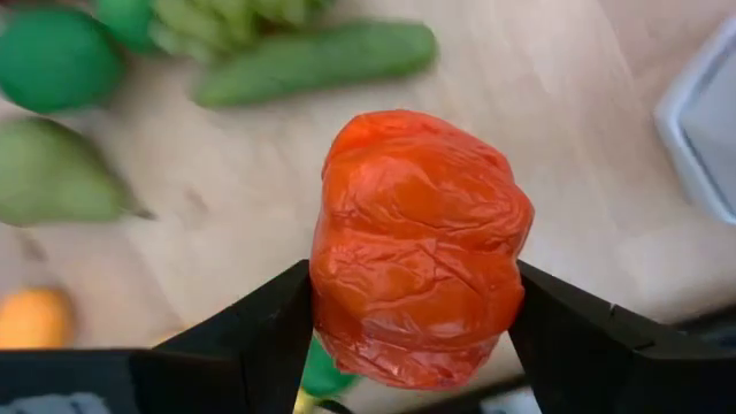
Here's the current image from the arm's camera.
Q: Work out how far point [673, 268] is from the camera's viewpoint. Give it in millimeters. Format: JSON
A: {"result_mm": 234}
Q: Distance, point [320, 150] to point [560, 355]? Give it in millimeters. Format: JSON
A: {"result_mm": 214}
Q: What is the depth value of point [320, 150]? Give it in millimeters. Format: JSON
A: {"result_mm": 264}
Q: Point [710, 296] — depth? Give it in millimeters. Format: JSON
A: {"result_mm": 233}
